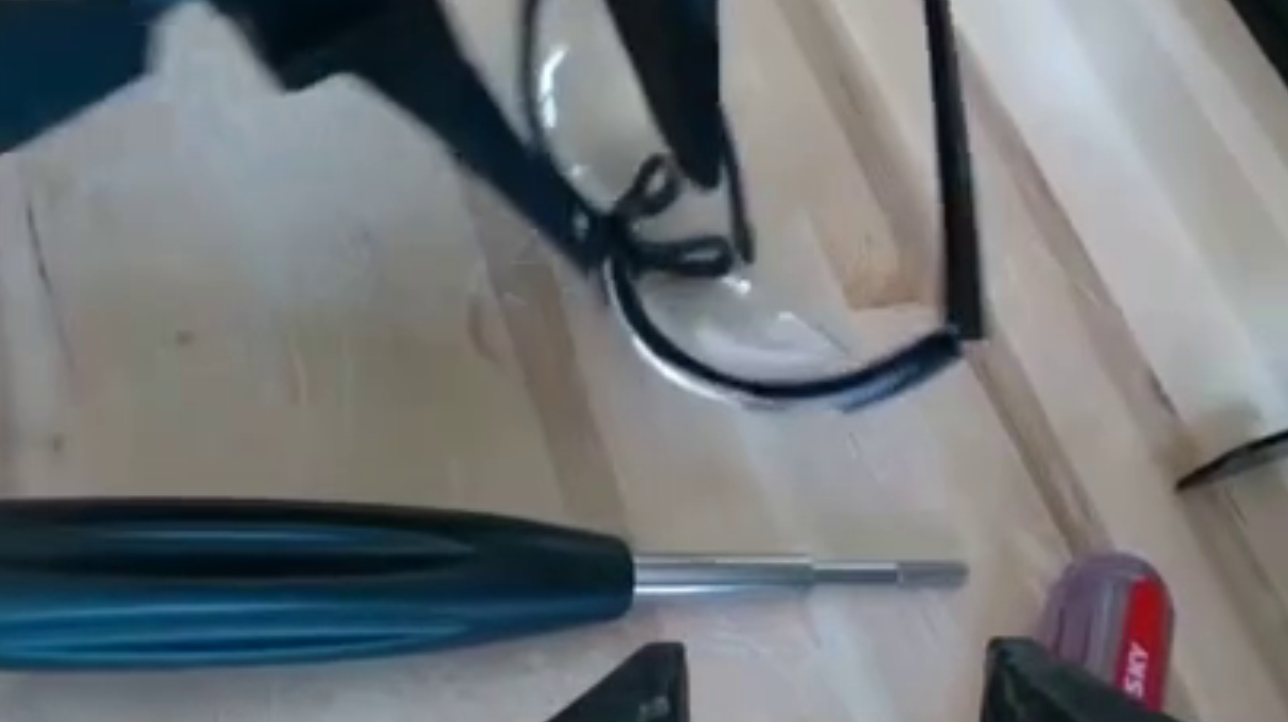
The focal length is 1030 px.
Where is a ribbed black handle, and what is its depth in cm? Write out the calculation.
Pixel: (144, 583)
Edges: (243, 504), (243, 663)
Size in pixels = 663 - 504 = 159 px
Real size ~ 2.6 cm
Distance = focal length * real size / size in pixels = 1030 * 2.6 / 159 = 16.8 cm
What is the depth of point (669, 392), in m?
0.24
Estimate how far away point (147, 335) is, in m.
0.20
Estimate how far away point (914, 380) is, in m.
0.26
